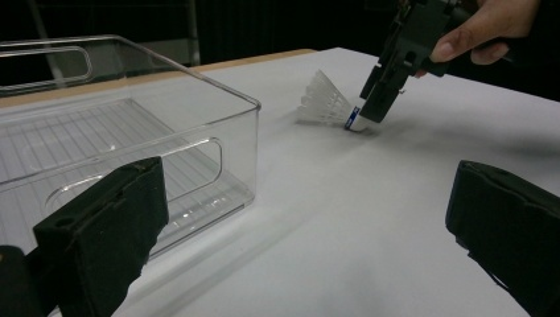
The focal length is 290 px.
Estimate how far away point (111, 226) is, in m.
0.061
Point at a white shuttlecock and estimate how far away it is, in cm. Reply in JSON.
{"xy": [325, 108], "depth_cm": 33.1}
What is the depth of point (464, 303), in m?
0.163
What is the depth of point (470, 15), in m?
0.261
